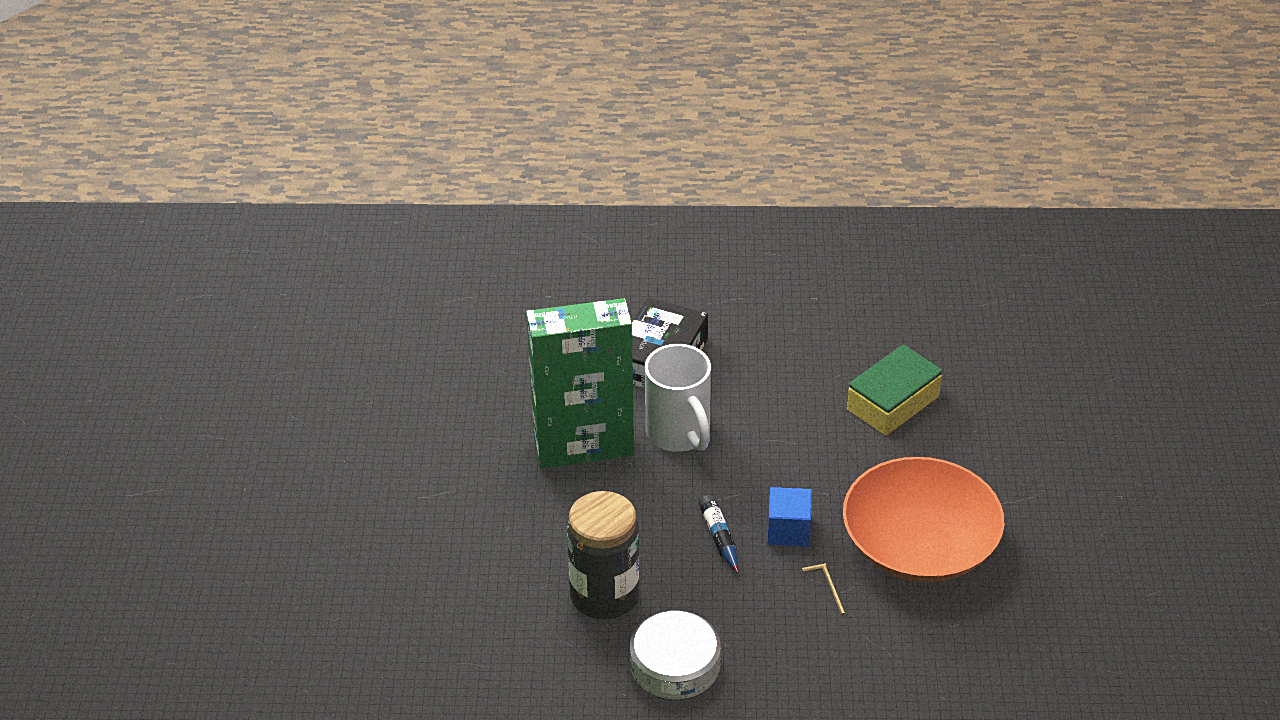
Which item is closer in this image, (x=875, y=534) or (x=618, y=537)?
(x=618, y=537)

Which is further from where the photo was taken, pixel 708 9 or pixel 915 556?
pixel 708 9

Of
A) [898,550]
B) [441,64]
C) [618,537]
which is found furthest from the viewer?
[441,64]

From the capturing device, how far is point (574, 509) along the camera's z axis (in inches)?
80.08

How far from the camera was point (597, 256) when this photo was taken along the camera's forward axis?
247.7 cm

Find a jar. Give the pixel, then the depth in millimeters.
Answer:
[603, 555], 2019 millimeters

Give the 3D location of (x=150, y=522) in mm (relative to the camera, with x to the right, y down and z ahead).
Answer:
(-494, 164, 2187)

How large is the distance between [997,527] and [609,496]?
15.22 inches

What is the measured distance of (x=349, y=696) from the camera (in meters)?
2.03

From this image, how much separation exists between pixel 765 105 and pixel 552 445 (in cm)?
201.4

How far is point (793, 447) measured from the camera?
2.25 metres

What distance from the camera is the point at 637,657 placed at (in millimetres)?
2013

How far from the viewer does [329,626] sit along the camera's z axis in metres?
2.09

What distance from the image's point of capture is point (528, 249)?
2.49 meters

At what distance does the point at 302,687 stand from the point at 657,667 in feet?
1.10

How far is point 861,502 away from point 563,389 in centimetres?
31.8

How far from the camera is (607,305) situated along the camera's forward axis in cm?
213.8

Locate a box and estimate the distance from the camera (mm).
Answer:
(581,382), 2161 mm

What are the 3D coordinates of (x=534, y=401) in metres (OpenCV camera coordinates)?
(-0.106, 0.042, 2.184)
